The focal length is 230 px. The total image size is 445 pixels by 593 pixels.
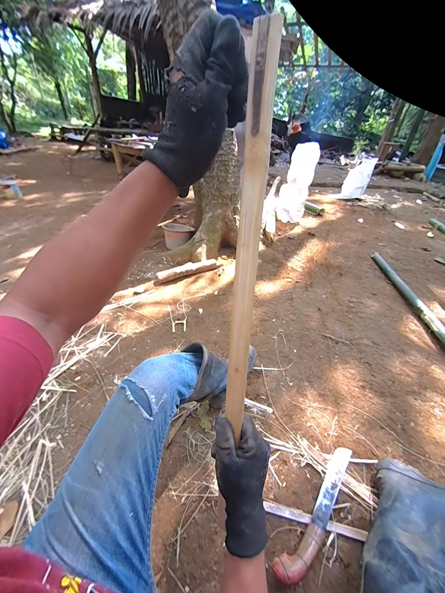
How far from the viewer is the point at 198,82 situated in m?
0.204

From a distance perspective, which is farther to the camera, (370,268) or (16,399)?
(370,268)

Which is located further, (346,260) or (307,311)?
(346,260)

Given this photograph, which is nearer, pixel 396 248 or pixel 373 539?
pixel 373 539

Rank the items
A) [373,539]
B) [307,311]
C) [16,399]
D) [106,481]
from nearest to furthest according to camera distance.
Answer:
1. [16,399]
2. [106,481]
3. [373,539]
4. [307,311]

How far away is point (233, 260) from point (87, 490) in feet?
5.040

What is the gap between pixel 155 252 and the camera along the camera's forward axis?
1897 mm

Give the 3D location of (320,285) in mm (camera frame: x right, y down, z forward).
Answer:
(596, -68, 1382)

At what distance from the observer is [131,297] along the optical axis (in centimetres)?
138.6

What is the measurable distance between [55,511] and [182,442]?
39.8cm

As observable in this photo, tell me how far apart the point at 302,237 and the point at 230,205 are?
65.3cm

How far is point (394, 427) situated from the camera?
2.366 ft

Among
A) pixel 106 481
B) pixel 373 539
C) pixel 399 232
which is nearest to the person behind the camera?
pixel 106 481

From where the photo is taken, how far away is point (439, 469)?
0.622 metres

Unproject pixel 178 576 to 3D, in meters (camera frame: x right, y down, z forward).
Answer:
(-0.095, 0.605, 0.492)

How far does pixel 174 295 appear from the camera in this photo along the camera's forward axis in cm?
138.7

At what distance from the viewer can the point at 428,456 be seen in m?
0.648

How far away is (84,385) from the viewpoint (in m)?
0.885

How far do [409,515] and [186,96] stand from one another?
0.842 metres

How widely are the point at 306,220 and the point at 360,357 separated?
160.8 centimetres

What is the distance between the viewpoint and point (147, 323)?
116.1 centimetres

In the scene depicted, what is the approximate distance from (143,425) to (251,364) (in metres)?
0.529

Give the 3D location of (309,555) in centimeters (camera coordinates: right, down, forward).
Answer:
(18.5, 55.2, 48.4)
